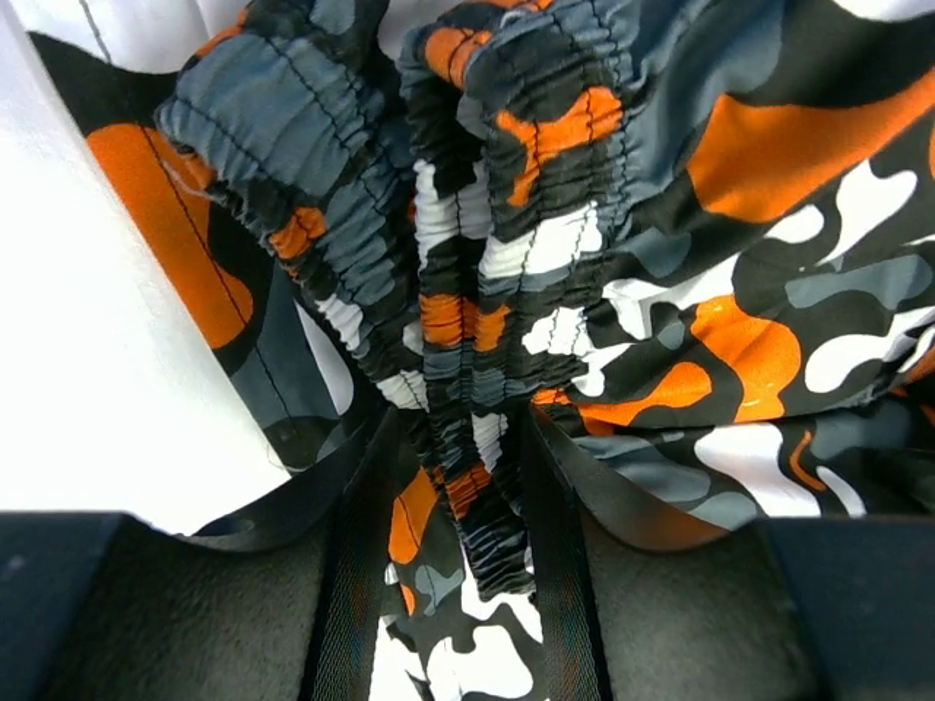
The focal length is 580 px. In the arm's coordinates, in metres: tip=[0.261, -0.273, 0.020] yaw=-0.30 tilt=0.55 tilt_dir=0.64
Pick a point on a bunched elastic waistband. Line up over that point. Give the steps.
Bunched elastic waistband: at (453, 292)
Going straight down, the gripper lands at: (456, 423)
Offset right in the picture ≈ -0.008 m
Offset up in the picture ≈ 0.044 m
Picture right, in the arm's axes = (cos(yaw), sin(yaw)) = (cos(-0.30), sin(-0.30)) = (0.955, -0.296)
Picture up, in the arm's axes = (-sin(yaw), cos(yaw)) = (0.296, 0.955)
Move = offset right × picture right + offset up × picture up = -0.008 × (0.955, -0.296) + 0.044 × (0.296, 0.955) = (0.005, 0.044) m
Target = tip + move = (0.261, -0.273) + (0.005, 0.044) = (0.266, -0.229) m
Length of the move = √(0.005² + 0.044²) = 0.044 m
Already lined up (within 0.02 m)? 0.044 ≥ 0.02, so no
